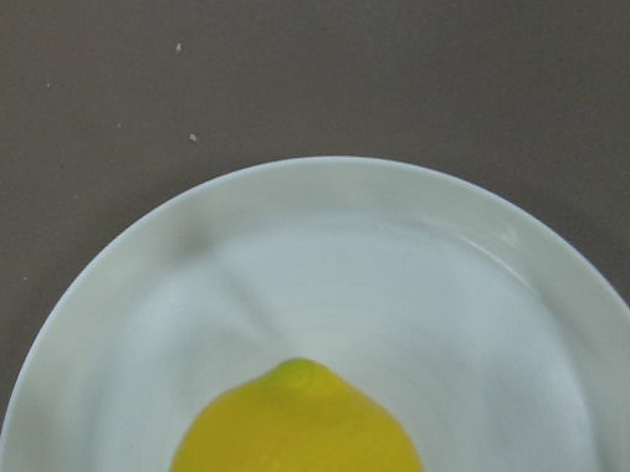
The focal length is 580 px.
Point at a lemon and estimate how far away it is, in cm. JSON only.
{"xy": [293, 445], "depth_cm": 15.0}
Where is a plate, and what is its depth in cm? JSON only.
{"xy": [480, 285], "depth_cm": 16.5}
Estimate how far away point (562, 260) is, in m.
0.16
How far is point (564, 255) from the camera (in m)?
0.16
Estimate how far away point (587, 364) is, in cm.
15.7
